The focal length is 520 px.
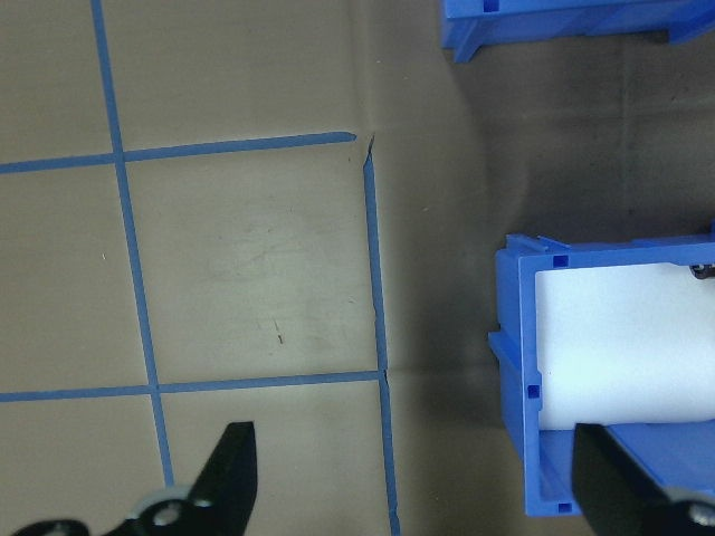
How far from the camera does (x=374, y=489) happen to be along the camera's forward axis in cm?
54.9

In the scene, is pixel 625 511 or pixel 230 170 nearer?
pixel 625 511

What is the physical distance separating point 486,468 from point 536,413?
0.189 m

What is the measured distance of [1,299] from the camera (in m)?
0.534

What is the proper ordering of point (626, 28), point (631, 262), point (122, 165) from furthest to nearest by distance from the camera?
point (122, 165)
point (626, 28)
point (631, 262)

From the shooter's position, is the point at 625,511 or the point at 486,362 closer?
the point at 625,511

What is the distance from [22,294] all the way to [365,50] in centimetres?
42.4

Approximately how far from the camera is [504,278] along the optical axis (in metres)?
0.474

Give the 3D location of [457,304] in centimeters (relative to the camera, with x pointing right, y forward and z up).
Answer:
(9.4, 51.1, -3.5)

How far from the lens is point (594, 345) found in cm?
49.2

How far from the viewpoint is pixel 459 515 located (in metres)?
0.549

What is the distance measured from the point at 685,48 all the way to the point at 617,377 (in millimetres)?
308

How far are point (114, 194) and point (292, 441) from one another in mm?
309

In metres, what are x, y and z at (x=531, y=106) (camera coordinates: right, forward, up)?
(0.156, 0.477, 0.149)

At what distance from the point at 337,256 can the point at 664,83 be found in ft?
1.112

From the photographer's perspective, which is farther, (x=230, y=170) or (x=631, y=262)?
(x=230, y=170)

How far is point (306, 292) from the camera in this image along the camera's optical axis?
0.517 m

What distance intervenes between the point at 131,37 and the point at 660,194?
518mm

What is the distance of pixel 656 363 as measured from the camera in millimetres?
492

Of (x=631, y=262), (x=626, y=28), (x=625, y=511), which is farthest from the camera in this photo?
(x=626, y=28)

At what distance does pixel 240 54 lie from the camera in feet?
1.580

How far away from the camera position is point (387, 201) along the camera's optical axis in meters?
0.498

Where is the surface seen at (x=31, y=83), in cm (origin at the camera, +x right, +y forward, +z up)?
(-31.8, 49.5, 17.8)
